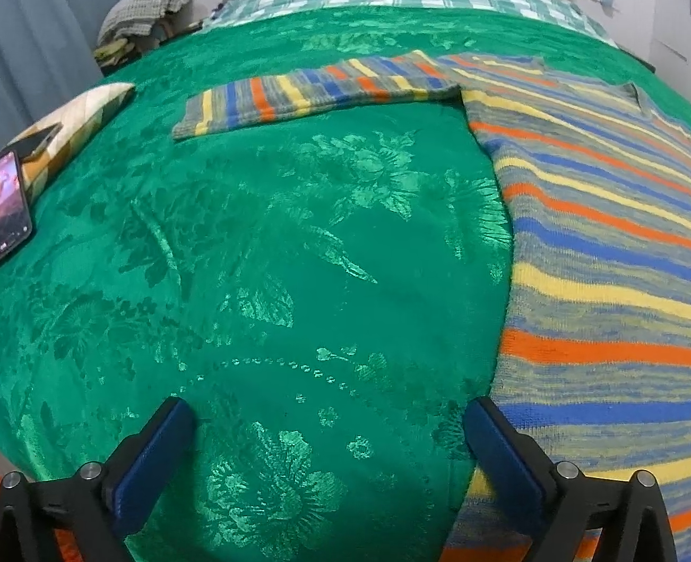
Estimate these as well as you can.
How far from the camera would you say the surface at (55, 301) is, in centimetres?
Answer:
Somewhere near 14cm.
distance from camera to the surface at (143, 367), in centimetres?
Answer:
Its depth is about 12cm.
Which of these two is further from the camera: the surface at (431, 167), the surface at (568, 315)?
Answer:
the surface at (431, 167)
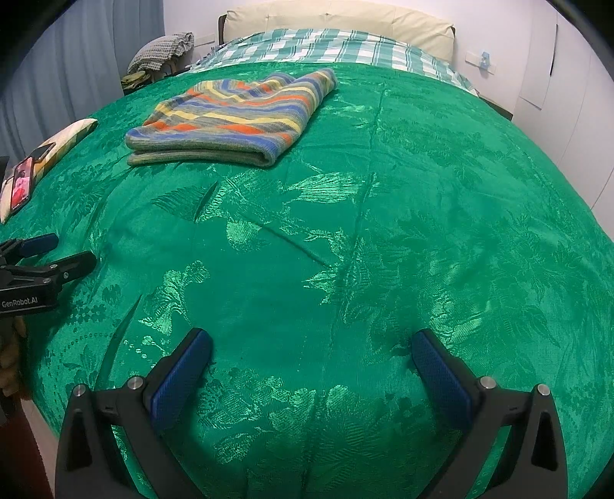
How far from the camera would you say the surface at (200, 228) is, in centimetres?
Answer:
Somewhere near 13cm.
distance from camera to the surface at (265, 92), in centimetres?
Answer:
Its depth is about 27cm.
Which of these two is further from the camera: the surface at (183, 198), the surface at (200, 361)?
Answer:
the surface at (183, 198)
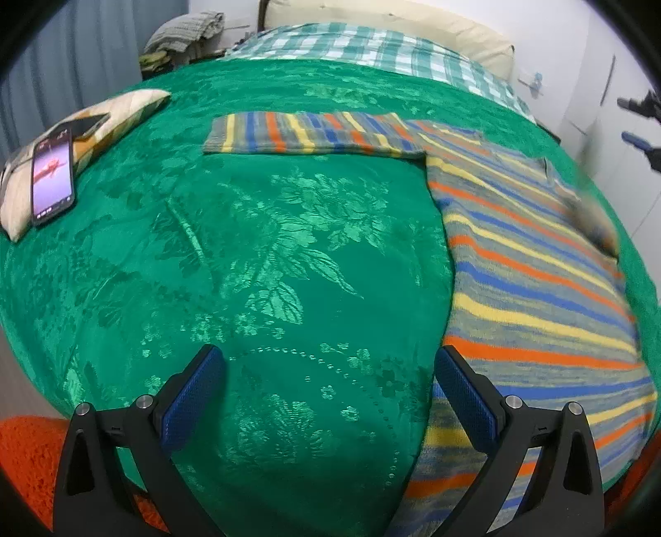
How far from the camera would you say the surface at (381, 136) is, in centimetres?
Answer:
Somewhere near 26cm.
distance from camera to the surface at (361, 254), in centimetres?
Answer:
Its depth is about 16cm.
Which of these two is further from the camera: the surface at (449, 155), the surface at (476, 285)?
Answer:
the surface at (449, 155)
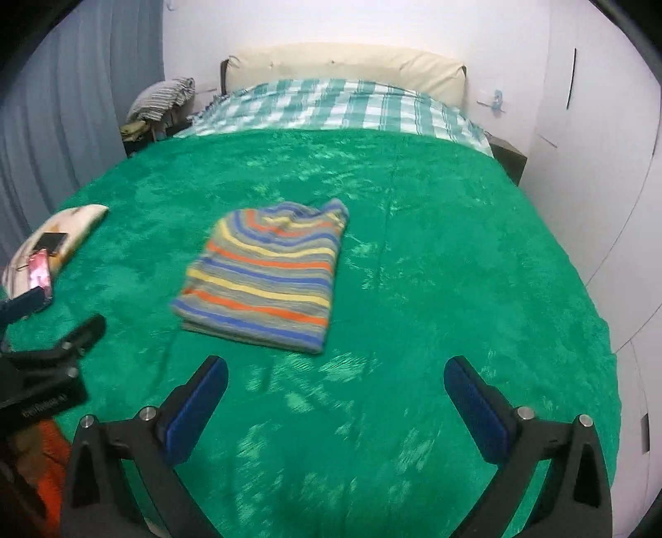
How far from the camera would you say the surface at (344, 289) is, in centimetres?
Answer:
Somewhere near 32cm.
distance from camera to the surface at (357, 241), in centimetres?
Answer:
Its depth is about 39cm.
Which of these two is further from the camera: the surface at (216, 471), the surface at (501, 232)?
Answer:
the surface at (501, 232)
